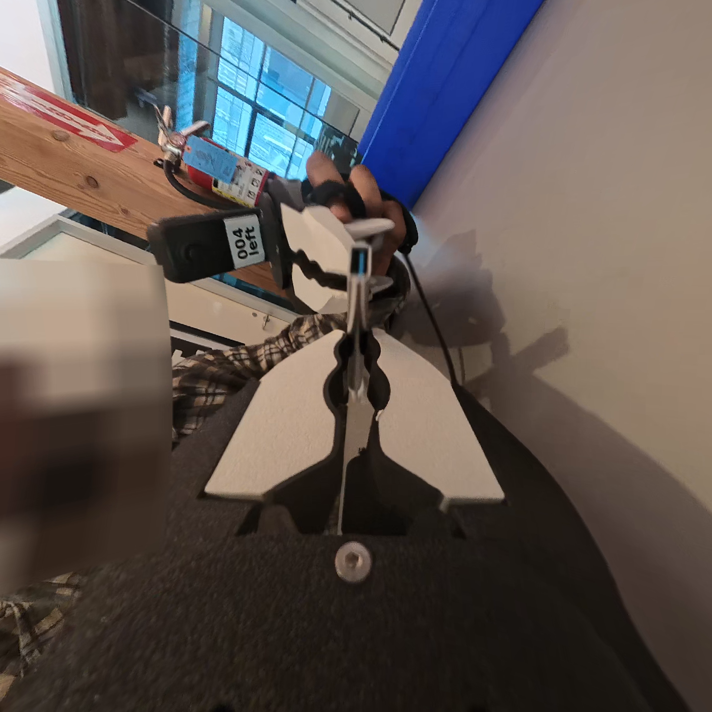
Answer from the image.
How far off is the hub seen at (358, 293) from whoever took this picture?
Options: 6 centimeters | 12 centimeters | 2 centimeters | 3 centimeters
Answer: 12 centimeters
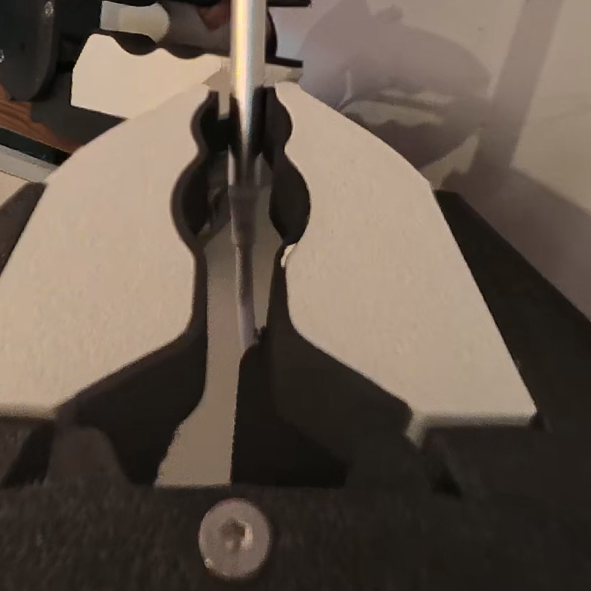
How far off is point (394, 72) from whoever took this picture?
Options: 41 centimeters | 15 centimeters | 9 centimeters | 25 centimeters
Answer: 25 centimeters
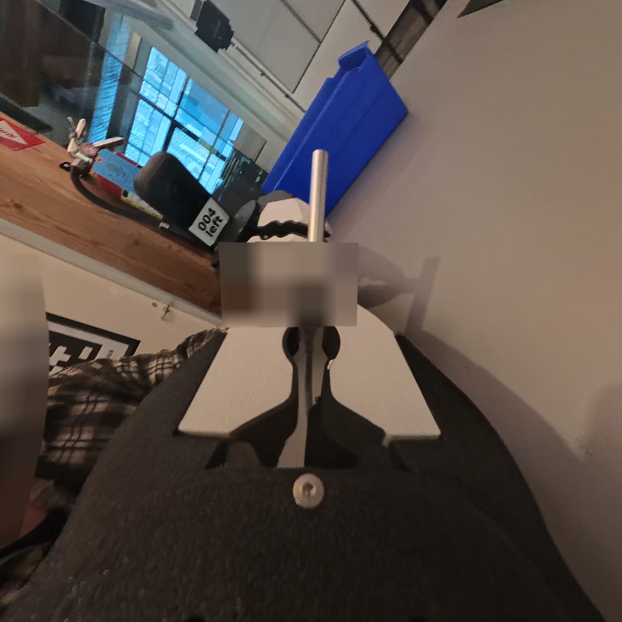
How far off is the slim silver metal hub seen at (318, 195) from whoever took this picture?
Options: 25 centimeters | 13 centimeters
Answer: 13 centimeters
